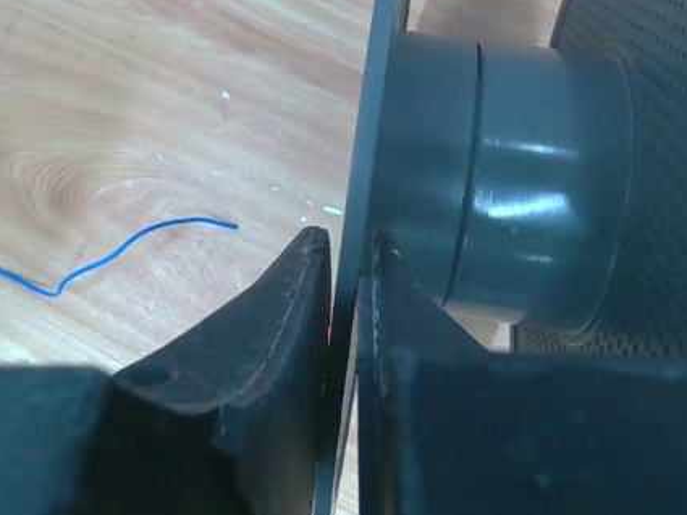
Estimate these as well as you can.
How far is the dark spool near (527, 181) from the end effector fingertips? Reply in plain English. Right now, the dark spool near (527, 181) is 0.049 m from the gripper tips.
